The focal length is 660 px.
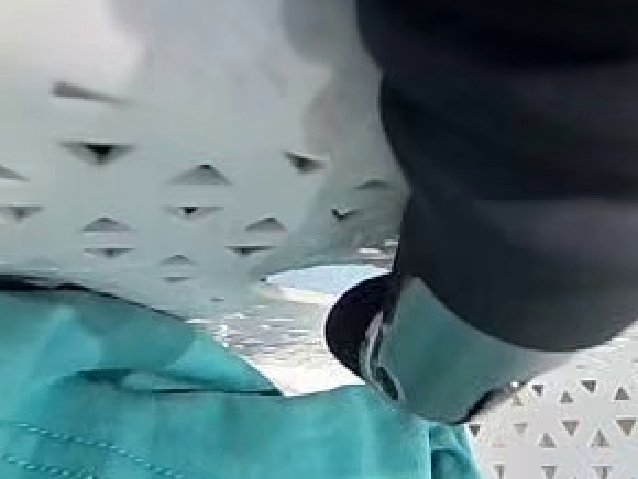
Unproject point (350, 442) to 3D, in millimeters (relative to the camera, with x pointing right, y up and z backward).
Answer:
(6, -41, -135)

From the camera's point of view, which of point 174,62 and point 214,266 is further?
point 214,266

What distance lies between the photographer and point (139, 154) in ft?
0.25

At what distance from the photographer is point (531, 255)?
0.225 feet

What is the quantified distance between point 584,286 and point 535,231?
0.42 inches

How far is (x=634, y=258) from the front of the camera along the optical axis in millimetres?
67

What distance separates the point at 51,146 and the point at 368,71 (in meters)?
0.04

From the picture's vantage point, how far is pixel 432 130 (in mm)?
64

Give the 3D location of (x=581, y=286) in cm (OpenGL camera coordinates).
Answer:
(2.8, -0.5, -7.2)

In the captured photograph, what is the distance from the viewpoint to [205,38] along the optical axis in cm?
6.4

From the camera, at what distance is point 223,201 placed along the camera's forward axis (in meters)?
0.09

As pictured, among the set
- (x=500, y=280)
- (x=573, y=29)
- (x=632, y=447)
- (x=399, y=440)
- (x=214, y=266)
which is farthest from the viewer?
(x=632, y=447)

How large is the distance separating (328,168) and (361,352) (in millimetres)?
41

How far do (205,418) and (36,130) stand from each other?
0.227 ft

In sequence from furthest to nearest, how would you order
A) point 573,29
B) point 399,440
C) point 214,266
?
point 399,440
point 214,266
point 573,29

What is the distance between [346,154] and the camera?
3.21 inches

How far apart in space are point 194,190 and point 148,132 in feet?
0.04

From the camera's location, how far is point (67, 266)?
10.2 cm

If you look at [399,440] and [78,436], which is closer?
[78,436]

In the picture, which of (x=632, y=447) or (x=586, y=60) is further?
(x=632, y=447)

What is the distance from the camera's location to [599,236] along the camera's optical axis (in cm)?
6.5

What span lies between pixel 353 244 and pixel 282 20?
1.80 inches

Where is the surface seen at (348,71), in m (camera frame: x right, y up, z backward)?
(0.003, 0.018, -0.070)
